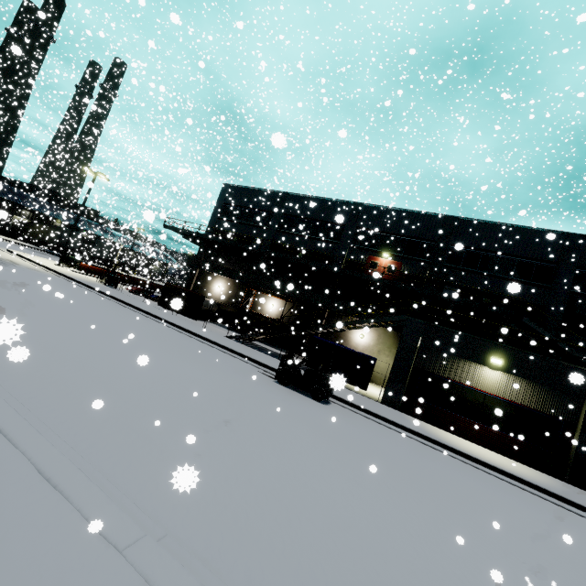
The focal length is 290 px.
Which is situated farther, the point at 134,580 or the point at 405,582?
the point at 405,582

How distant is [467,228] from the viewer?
77.6ft

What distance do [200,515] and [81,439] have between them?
243 cm

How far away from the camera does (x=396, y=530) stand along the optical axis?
212 inches

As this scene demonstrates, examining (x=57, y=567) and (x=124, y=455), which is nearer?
(x=57, y=567)

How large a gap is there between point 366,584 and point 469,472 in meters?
8.32

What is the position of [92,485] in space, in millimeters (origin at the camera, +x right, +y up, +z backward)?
(-2480, -2378, -3615)

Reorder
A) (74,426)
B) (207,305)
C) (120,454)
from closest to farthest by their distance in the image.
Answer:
1. (120,454)
2. (74,426)
3. (207,305)

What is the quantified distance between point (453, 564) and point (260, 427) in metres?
4.74

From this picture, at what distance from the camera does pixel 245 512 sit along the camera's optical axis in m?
4.51

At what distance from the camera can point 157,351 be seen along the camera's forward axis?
11.8 m

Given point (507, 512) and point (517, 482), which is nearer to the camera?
point (507, 512)

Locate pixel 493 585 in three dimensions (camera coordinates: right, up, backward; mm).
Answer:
(3281, -4797, -4805)

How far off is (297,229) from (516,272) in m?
18.8

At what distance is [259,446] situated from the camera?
680 cm

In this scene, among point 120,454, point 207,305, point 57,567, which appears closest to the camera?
point 57,567

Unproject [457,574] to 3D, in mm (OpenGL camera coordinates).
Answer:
(2680, -4591, -4777)

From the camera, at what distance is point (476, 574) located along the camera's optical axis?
4941mm

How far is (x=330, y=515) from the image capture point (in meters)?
5.17

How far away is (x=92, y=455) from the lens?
4.60 meters

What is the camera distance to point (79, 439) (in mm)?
4883

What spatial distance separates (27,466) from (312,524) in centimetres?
411

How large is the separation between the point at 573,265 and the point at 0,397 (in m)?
29.1
